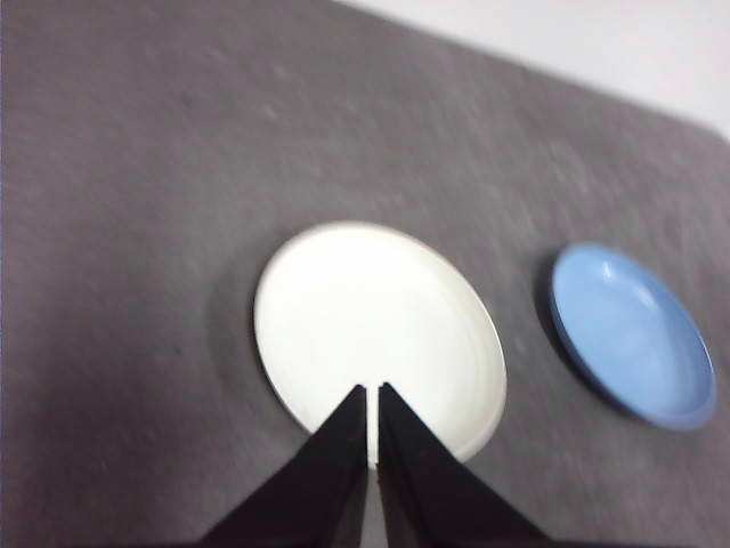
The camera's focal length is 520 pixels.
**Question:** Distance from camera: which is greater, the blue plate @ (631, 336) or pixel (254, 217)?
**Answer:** The blue plate @ (631, 336).

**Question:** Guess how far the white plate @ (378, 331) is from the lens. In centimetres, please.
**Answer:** 41.0 centimetres.

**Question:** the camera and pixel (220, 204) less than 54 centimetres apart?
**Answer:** Yes.

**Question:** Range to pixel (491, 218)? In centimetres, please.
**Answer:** 56.4 centimetres.

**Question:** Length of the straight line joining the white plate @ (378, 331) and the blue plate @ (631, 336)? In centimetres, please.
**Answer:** 29.5 centimetres.

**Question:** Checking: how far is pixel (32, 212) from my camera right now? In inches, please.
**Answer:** 13.6 inches.

